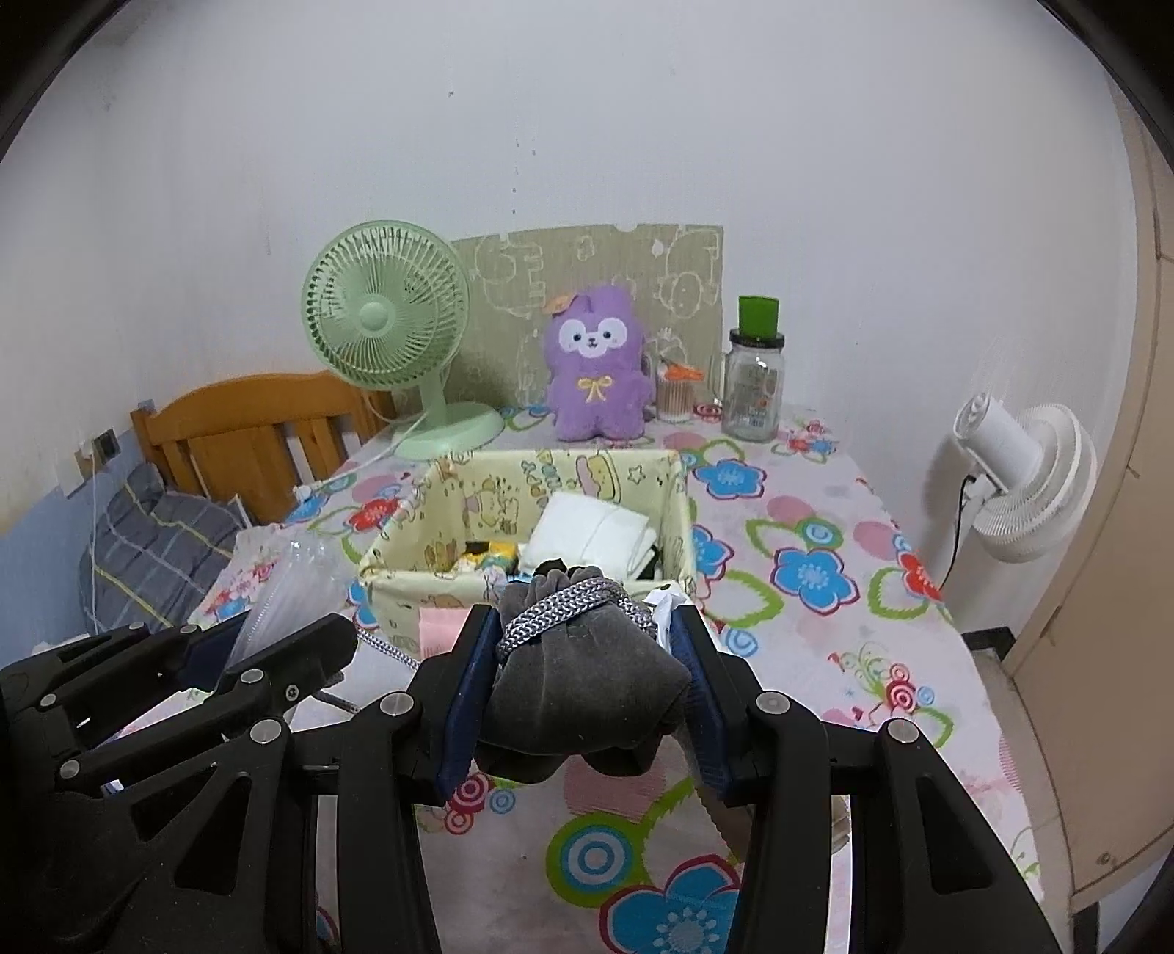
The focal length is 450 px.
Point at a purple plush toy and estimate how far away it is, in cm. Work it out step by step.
Position in the image: (599, 368)
Edges: (548, 367), (642, 360)
Size in the image = sqrt((642 - 548)^2 + (367 - 360)^2) = 94 px
Physical size: about 12.6 cm
Distance from the camera = focal length * physical size / size in the image = 450 * 12.6 / 94 = 60.3 cm
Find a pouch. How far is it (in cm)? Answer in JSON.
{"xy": [588, 698], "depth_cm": 9.0}
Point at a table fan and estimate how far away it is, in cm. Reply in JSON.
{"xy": [389, 316], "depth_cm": 44.0}
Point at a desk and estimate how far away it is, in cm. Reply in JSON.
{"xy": [844, 661], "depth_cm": 26.7}
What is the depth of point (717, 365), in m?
0.649
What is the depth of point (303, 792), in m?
0.058
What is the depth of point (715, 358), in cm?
64.2
